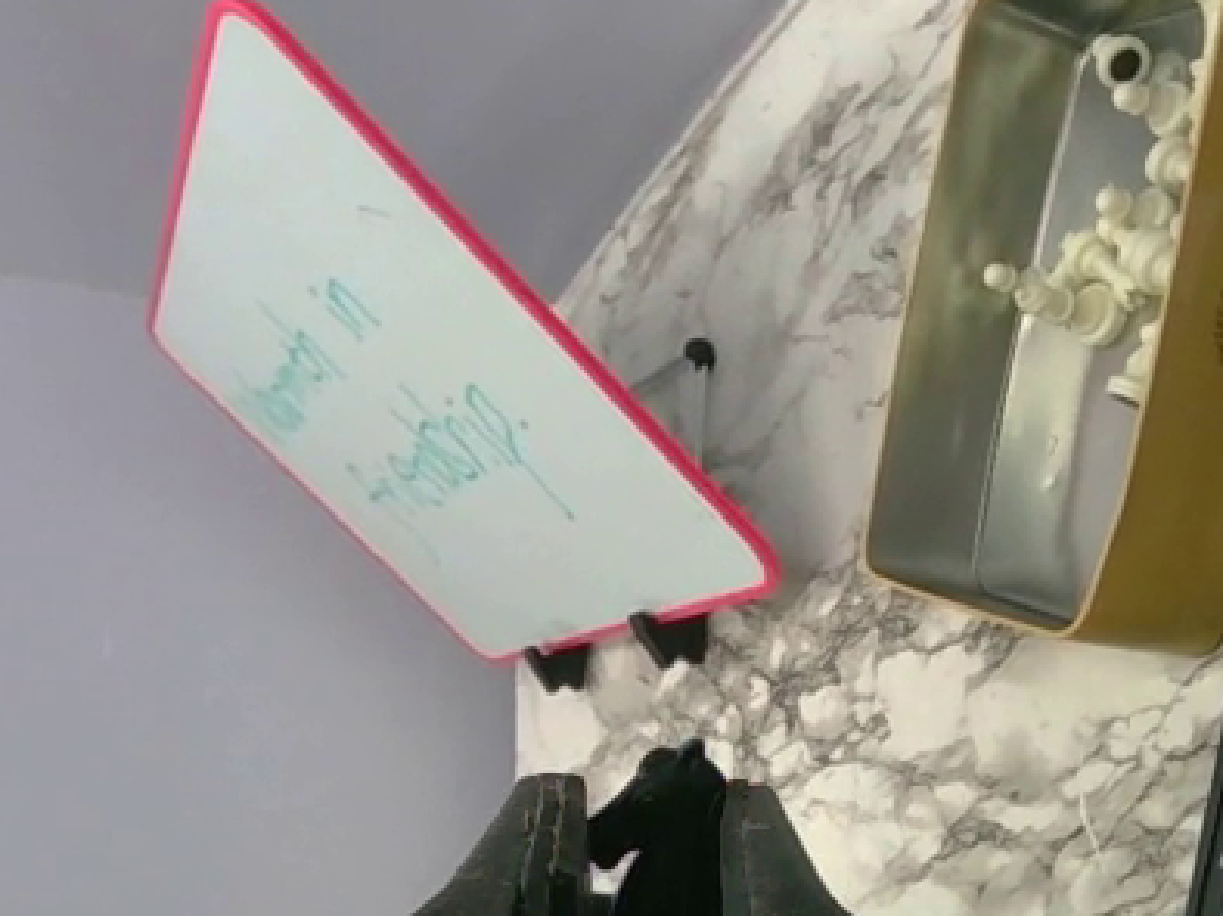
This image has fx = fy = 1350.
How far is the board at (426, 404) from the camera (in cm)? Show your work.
Physical span ≈ 28.6 cm
Endpoints: (184, 148), (625, 616)
Span in the image = √((625 - 184)² + (616 - 148)²) = 643 px
Distance from the camera = focal length · physical span / span in the image = 1350 · 28.6 / 643 = 60.0 cm
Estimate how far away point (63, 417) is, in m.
0.86
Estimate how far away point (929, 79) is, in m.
0.53
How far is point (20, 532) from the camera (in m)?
0.84
